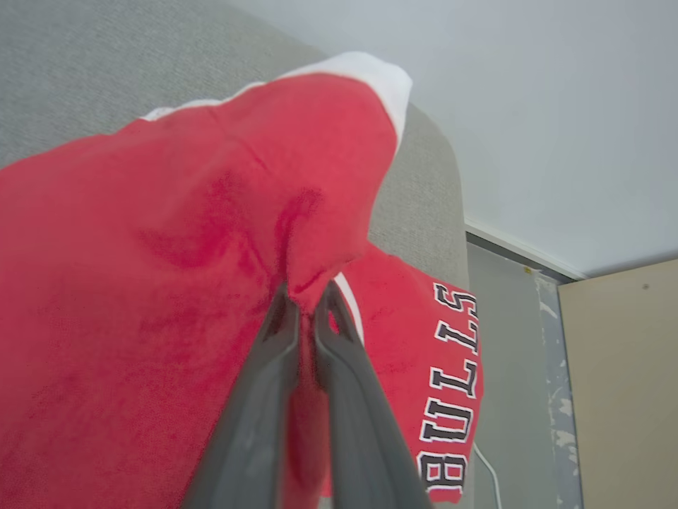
what depth is the surface at (573,38) at
(Unit: cm) Round it.
43 cm

Quick check: how far is the garment located at (150,283) from the surface at (257,77) (cm)? Round it.
19 cm

If you measured from the camera, would the surface at (508,309) or the surface at (668,141) be closer?
the surface at (668,141)

Find a beige panel. Give the pixel, then the depth in cm.
(672,382), 71 cm

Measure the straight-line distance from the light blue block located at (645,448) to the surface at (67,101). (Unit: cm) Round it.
I can't see the light blue block here.

